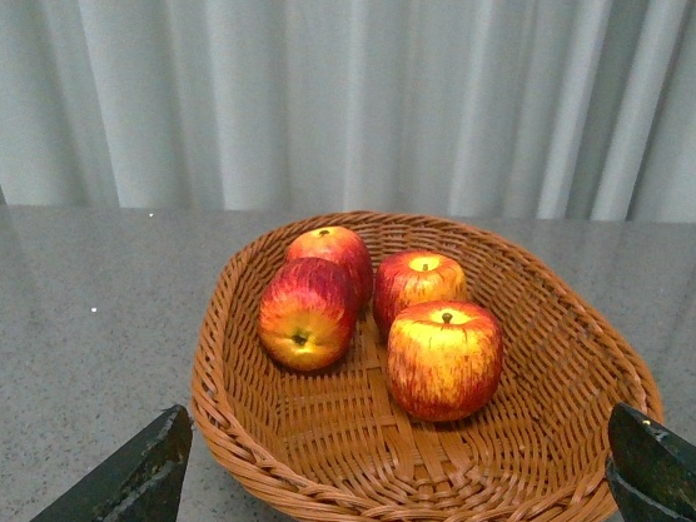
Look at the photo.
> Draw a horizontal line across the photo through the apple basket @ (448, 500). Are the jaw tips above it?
Yes.
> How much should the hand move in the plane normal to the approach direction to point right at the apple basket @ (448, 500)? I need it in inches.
1.6 inches to the right, 5.3 inches down.
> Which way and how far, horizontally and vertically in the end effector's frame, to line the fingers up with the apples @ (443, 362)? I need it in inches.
1.7 inches to the right, 3.4 inches down.
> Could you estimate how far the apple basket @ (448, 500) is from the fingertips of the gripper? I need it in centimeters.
Roughly 16.5 centimeters.
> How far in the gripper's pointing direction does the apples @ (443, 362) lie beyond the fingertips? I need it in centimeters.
Roughly 13.5 centimeters.
